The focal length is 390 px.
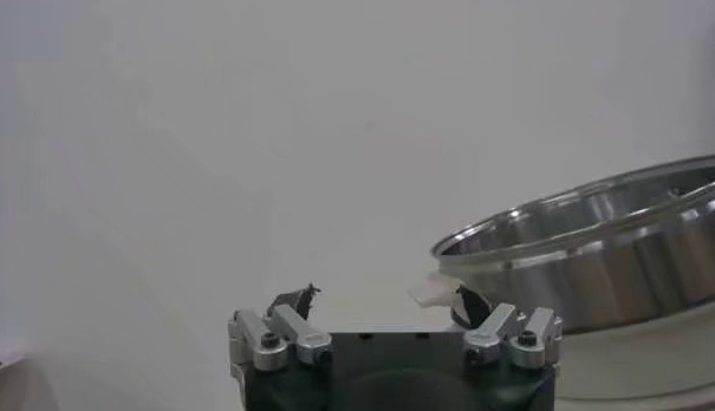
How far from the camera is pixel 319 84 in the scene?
23.83 inches

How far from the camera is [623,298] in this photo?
0.26 metres

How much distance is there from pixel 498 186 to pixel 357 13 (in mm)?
372

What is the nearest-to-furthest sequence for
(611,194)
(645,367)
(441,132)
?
(645,367) → (611,194) → (441,132)

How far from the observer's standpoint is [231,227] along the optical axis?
58.5cm

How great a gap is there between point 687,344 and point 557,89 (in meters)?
0.63

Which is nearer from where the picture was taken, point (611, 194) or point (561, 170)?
point (611, 194)

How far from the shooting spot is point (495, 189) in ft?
2.22

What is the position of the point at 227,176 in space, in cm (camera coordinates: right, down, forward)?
(-19.2, -4.3, 58.1)

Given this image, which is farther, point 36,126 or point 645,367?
point 36,126

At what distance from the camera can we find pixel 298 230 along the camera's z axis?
0.60m

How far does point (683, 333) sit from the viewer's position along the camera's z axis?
0.25 meters

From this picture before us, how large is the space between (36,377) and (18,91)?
15.79 inches

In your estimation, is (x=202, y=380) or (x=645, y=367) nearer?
(x=645, y=367)

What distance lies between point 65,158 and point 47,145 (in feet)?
0.09

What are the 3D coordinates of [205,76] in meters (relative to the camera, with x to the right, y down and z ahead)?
(-0.222, -0.188, 0.572)

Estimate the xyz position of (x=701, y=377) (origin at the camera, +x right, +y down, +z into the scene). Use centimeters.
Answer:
(23.6, 11.8, 25.9)

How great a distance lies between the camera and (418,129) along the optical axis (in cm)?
64.7

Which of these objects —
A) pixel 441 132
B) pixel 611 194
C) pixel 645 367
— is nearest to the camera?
pixel 645 367

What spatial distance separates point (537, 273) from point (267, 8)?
1.761 feet

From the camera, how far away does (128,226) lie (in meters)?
0.57

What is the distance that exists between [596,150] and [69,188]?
0.92m

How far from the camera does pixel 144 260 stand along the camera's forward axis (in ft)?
1.88
